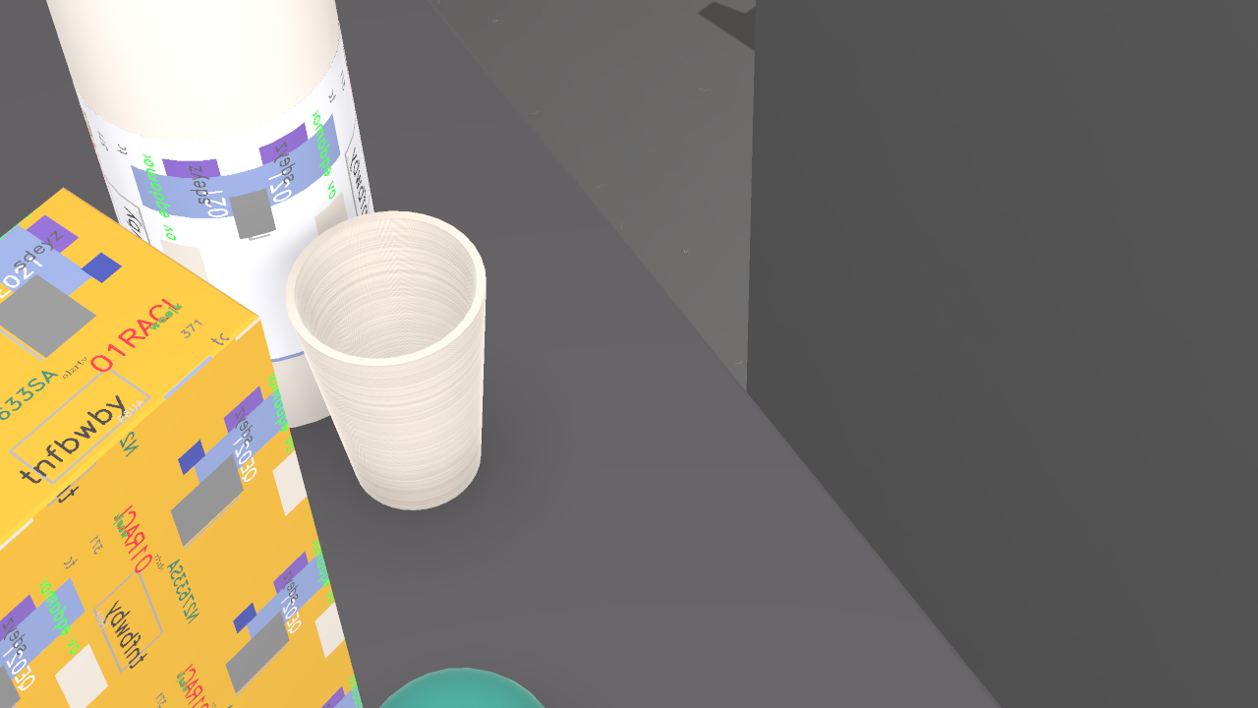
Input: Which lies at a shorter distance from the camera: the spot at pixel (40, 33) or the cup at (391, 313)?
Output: cup at (391, 313)
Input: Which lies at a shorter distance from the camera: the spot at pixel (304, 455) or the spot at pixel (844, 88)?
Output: spot at pixel (304, 455)
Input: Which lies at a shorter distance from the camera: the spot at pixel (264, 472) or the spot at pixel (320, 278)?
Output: spot at pixel (264, 472)
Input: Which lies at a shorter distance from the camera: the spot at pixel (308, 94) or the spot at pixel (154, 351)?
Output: spot at pixel (154, 351)
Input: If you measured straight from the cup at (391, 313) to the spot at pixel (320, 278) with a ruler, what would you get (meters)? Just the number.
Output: 0.039
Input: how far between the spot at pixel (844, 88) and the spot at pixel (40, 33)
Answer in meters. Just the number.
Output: 0.602
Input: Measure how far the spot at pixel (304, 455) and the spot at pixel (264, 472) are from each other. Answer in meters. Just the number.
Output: 0.317
